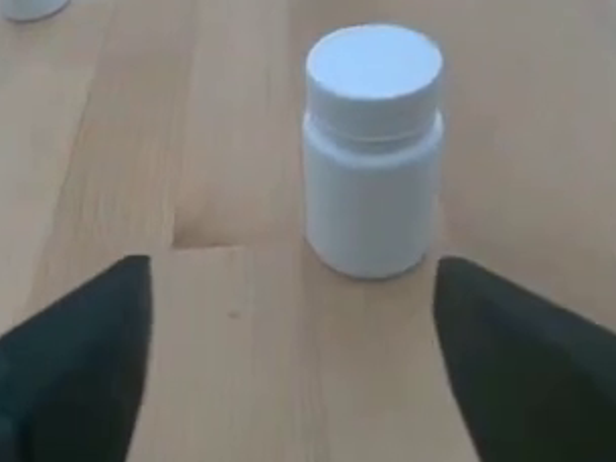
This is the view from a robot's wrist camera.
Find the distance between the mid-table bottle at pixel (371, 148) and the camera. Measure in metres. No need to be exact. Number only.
0.18
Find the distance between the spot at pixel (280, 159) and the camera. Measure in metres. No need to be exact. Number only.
0.26
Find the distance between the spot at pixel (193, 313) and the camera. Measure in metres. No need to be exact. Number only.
0.21
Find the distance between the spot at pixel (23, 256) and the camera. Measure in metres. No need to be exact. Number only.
0.23
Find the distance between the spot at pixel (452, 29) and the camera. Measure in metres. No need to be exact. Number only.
0.32
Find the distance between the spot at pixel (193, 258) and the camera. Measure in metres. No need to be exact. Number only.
0.23
